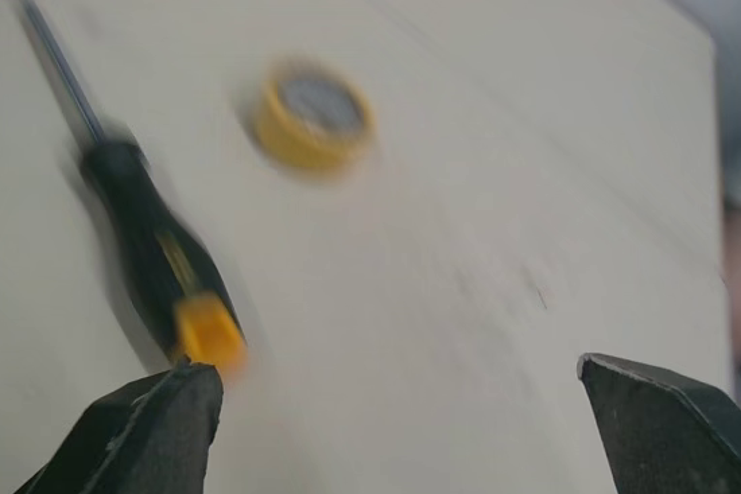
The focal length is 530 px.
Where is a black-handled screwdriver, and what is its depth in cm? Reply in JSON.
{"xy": [177, 287], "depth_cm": 15.9}
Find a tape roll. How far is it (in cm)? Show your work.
Position in the image: (314, 116)
Opposite edges: (262, 101), (371, 137)
Size in the image = √((371 − 262)² + (137 − 101)²) = 115 px
True size ≈ 4.6 cm
Depth = focal length × true size ÷ size in the image = 530 × 4.6 ÷ 115 = 21.2 cm
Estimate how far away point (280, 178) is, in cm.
20.4
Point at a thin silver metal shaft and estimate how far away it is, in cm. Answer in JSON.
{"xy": [45, 34], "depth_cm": 18.6}
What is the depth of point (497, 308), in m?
0.234
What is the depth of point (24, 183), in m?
0.159
